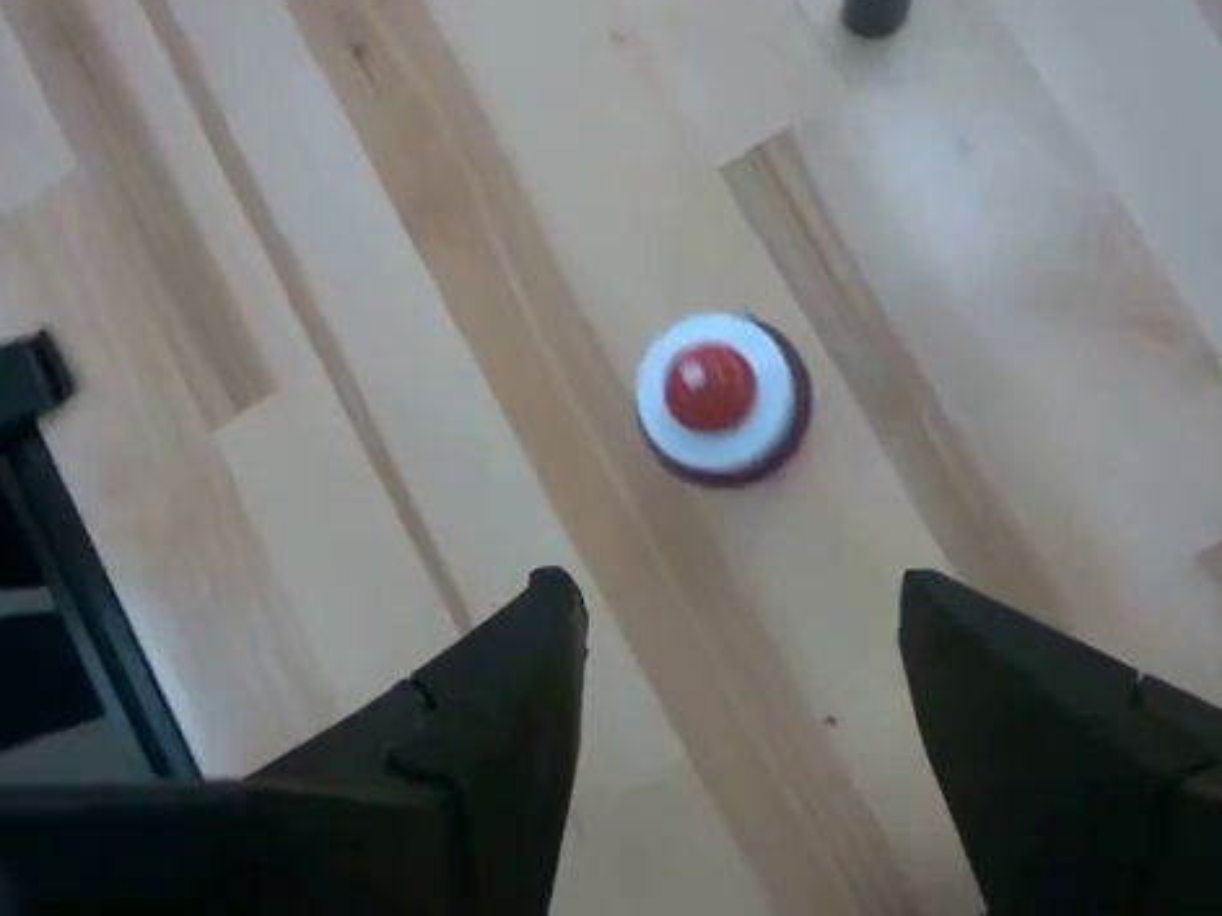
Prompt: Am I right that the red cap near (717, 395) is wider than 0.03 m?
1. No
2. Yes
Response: 1. No

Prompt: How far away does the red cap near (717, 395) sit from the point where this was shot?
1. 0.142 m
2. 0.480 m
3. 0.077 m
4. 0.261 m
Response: 1. 0.142 m

